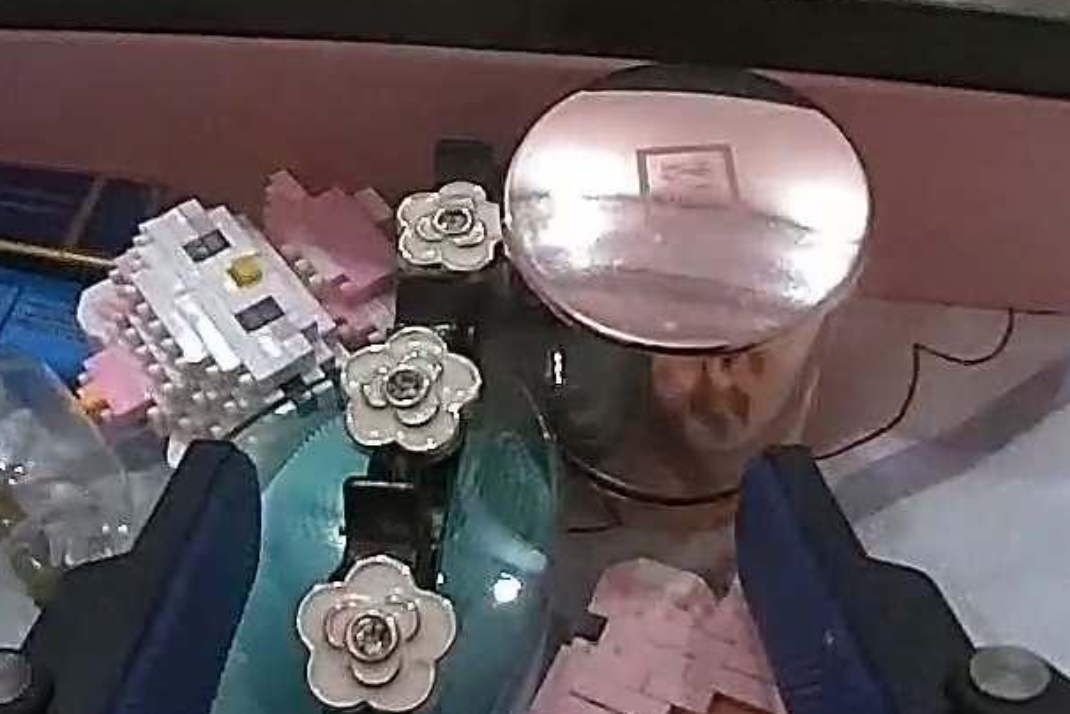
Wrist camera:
Operator: Hey, the place where the white cat at (205, 322) is: how would the rose-gold jar lid at (687, 207) have to move to get there, in the camera's left/right, up/down and forward/back? Answer in cm. Roughly is fine.
Robot: 6 centimeters left, then 2 centimeters down, then 2 centimeters forward
Operator: Does the rose-gold jar lid span less than 6 centimeters in width? Answer yes or no.
Robot: Yes
